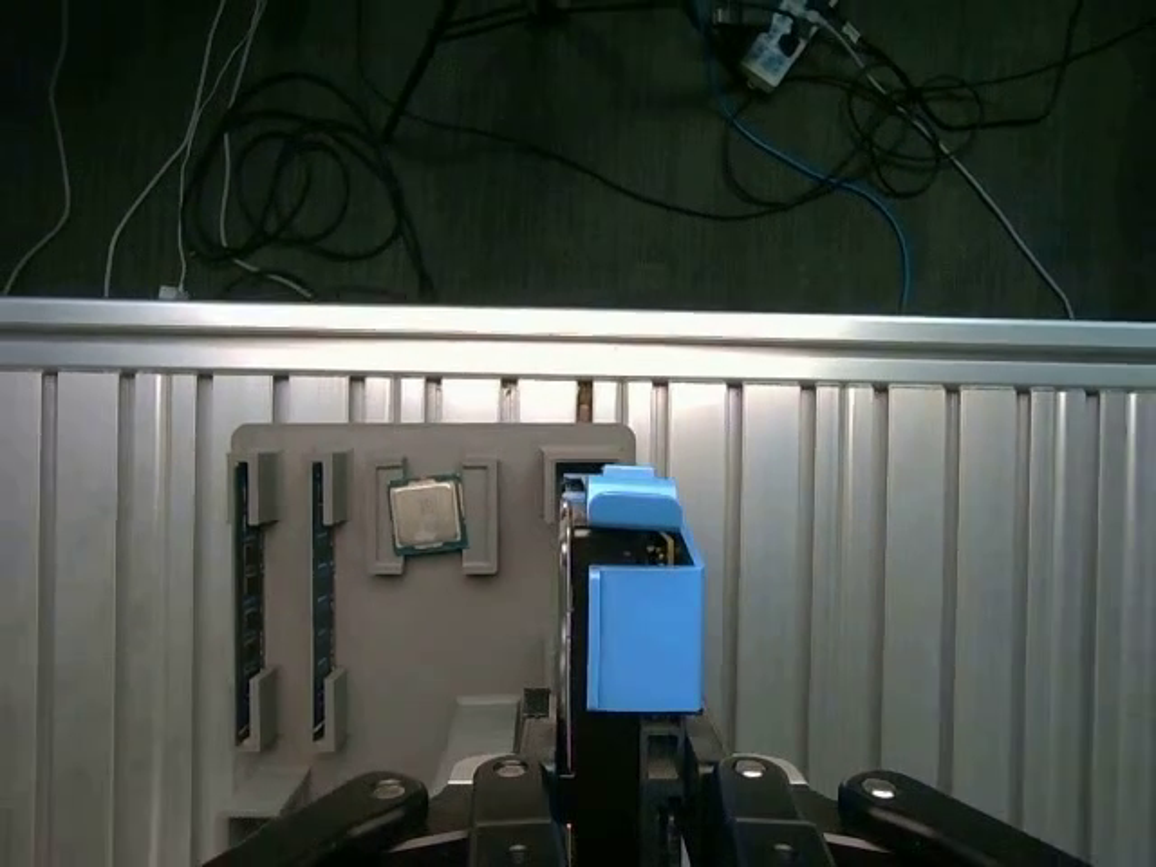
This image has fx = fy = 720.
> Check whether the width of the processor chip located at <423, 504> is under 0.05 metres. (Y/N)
Y
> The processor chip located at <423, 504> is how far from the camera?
In camera coordinates, the processor chip located at <423, 504> has a depth of 355 millimetres.
